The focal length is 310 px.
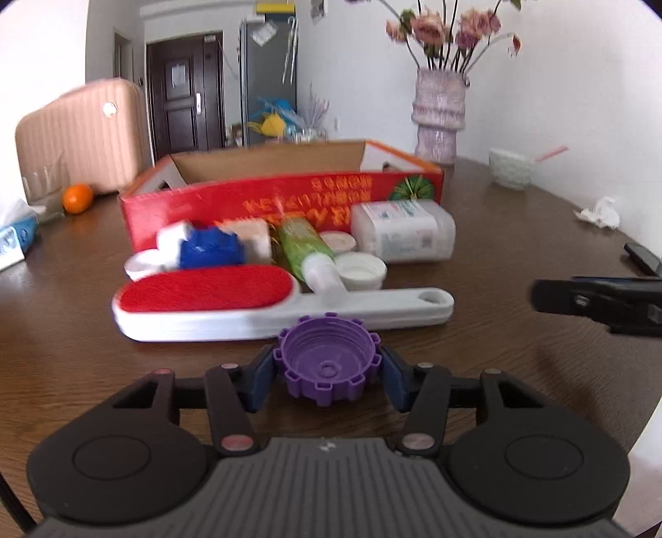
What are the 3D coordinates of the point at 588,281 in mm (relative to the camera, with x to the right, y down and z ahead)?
(128, 2, 113)

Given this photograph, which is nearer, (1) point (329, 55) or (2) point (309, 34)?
(1) point (329, 55)

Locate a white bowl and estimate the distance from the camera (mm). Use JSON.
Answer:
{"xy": [511, 167], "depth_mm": 520}

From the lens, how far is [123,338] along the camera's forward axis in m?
0.18

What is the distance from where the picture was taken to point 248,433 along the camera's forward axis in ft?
0.21

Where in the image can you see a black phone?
(643, 258)

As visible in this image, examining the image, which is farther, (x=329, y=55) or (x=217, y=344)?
(x=329, y=55)

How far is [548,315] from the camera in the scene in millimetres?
205

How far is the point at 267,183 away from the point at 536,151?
68.2cm

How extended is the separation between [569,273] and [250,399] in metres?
0.34

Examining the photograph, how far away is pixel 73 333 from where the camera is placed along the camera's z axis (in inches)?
6.92

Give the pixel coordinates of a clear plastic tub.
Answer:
(403, 231)

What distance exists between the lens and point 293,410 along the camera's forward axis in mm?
145

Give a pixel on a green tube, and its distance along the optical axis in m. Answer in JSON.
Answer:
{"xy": [304, 248], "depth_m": 0.230}

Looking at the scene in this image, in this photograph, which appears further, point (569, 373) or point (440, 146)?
point (440, 146)

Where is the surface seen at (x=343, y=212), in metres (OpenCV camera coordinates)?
(0.013, -0.061, 0.292)

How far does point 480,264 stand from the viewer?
0.27 m

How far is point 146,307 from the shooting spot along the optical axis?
0.546 ft

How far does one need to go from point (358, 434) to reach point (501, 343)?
4.66 inches

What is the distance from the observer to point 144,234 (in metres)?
0.25

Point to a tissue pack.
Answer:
[16, 236]

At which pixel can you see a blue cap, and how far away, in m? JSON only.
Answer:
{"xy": [211, 248], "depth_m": 0.205}
